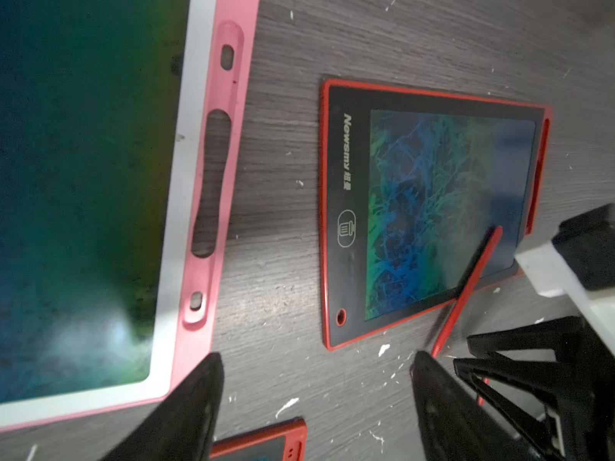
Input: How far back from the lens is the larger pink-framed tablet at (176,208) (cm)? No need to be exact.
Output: Estimated at 10 cm.
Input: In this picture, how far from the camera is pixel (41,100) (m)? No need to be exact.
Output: Somewhere near 0.08 m.
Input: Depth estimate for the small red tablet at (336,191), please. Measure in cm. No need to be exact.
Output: Roughly 14 cm.
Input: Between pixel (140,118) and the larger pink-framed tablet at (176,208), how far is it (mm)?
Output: The distance is about 33 mm.
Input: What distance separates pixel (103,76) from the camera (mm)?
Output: It's 87 mm away.
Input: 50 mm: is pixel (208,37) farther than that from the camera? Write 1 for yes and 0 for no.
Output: 1
